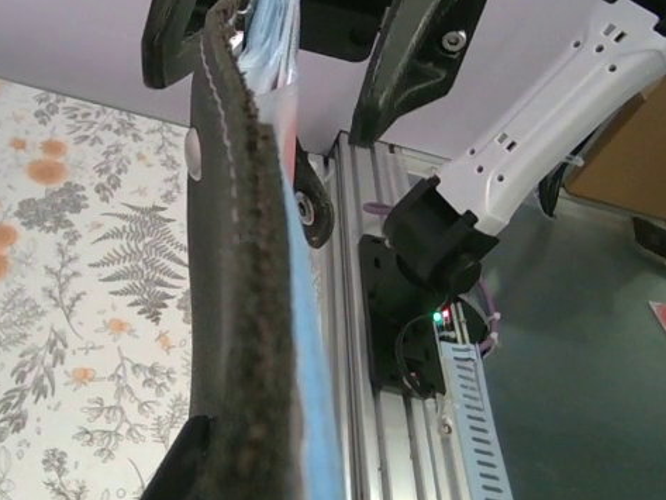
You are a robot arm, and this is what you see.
How far away does the spot at (396, 354) sit from the point where this was shot (centimetres)? Tell me briefly. Close to 59.0 cm.
Tell me the distance from the viewpoint to the spot at (27, 297). [centimetres] Tell me briefly. Roughly 49.4 cm.
Camera-wise, the spot at (569, 365) or the spot at (142, 300), which is closer? Answer in a sentence. The spot at (142, 300) is closest.
The spot at (494, 388) — depth (centimetres)? Tell me briefly. 62.3 cm from the camera.
How far is the spot at (121, 233) from where the picture was taken (centimetres)? Tell me briefly. Estimated at 58.6 cm.
How far is the spot at (27, 297) away from the spot at (121, 233) (centimetres)? Tell me briefly. 12.1 cm or so.
At what distance from the camera does the spot at (396, 293) appear (centimetres)? Tell me briefly. Estimated at 60.6 cm.
